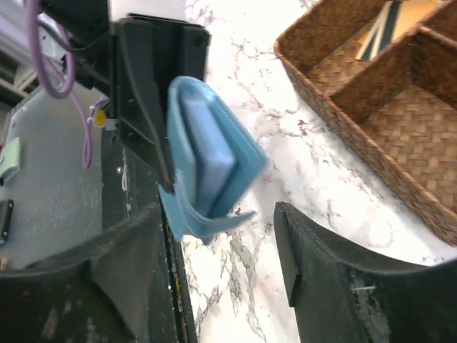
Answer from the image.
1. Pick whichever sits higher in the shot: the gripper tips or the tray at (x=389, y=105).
the tray at (x=389, y=105)
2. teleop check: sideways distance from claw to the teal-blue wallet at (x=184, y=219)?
2.4cm left
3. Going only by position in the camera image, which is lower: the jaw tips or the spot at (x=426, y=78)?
the jaw tips
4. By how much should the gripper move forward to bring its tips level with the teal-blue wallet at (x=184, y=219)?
1.4cm
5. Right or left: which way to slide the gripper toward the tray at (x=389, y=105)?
right
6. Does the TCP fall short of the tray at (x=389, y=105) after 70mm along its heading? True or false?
true
